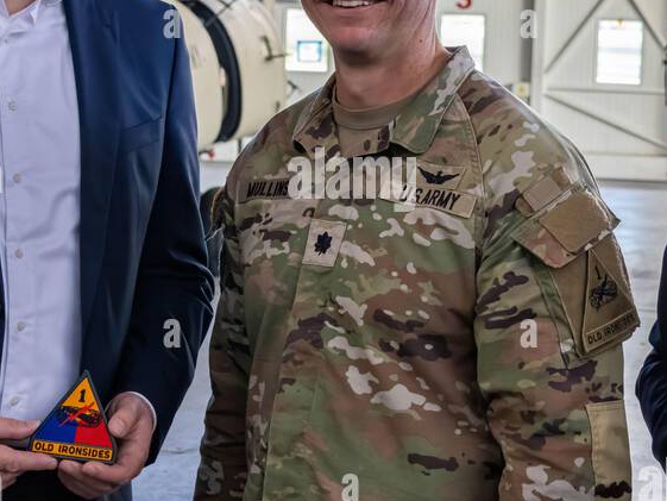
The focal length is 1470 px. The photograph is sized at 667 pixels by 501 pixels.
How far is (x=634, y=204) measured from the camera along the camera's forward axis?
19274 millimetres

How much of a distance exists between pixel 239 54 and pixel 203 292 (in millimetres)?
8314

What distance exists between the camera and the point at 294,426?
2.08 metres

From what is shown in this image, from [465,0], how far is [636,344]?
47.2ft

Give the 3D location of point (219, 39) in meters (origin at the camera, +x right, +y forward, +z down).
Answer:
(-0.82, 10.54, -1.51)

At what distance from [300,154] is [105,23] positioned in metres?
0.38

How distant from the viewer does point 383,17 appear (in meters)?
2.03

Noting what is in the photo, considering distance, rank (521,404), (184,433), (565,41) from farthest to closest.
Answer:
(565,41) → (184,433) → (521,404)

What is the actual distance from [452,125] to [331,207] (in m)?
0.21

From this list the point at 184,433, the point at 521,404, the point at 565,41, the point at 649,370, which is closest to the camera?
the point at 521,404

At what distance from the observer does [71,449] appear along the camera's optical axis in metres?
2.08

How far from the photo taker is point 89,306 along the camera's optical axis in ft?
7.27

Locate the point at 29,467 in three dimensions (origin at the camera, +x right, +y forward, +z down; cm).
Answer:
(-42, 204, 30)

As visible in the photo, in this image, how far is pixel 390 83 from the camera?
2120 mm

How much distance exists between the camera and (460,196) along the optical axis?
6.59 ft

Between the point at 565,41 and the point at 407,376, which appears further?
the point at 565,41

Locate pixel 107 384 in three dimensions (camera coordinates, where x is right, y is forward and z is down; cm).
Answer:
(-34, 225, 21)

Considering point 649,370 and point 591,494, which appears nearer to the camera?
point 591,494

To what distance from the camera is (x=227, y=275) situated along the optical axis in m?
2.28

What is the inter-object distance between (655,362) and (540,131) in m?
0.47

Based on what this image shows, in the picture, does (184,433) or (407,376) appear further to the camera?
(184,433)

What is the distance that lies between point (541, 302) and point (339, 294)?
293mm

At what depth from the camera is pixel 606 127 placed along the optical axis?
77.5 feet
